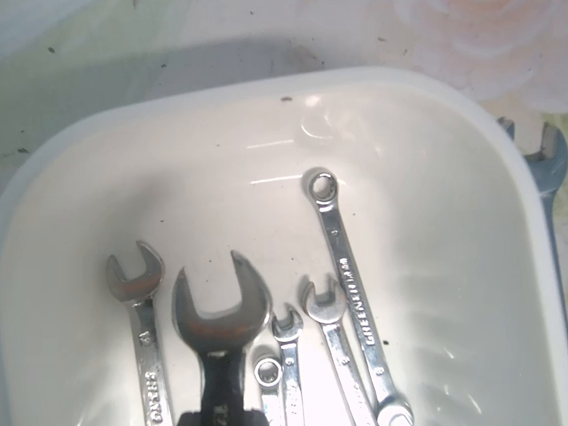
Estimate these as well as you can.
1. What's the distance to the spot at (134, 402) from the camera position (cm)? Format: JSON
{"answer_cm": 14.2}
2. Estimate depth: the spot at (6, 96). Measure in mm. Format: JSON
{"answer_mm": 139}
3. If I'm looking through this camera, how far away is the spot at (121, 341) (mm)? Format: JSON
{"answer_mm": 143}
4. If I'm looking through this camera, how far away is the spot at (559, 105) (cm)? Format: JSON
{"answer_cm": 18.9}
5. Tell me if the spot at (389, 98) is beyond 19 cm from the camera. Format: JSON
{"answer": false}
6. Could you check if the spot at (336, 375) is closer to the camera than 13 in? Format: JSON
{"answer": true}
